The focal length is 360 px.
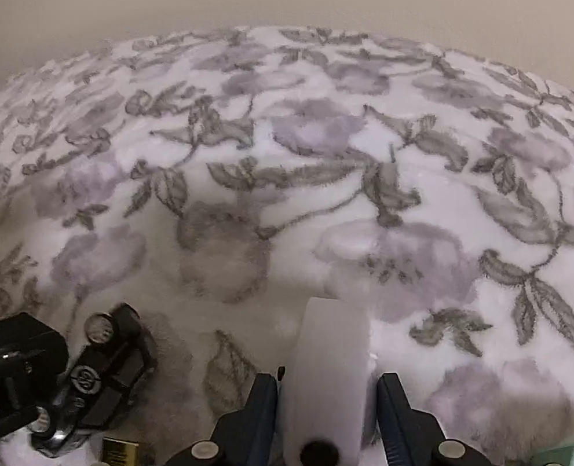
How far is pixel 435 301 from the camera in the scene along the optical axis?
14.0cm

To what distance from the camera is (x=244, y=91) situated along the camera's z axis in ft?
0.858

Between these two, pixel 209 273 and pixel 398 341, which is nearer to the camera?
pixel 398 341

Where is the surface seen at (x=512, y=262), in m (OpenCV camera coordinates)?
(0.109, 0.011, 0.147)

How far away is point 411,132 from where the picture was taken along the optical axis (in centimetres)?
21.0

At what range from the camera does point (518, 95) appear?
9.83 inches

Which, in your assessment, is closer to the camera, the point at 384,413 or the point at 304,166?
the point at 384,413

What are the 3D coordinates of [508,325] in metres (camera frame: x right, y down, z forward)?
(0.096, 0.037, 0.129)

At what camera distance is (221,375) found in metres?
0.130

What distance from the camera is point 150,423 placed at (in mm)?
120

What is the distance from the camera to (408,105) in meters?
0.233

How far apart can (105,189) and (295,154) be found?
4.83 inches

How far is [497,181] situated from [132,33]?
1.623ft

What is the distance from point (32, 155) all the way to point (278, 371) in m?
0.303

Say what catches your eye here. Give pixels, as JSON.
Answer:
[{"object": "white rectangular block", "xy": [329, 386]}]

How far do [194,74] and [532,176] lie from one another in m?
0.282

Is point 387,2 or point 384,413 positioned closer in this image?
point 384,413

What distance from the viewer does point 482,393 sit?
11.3 centimetres
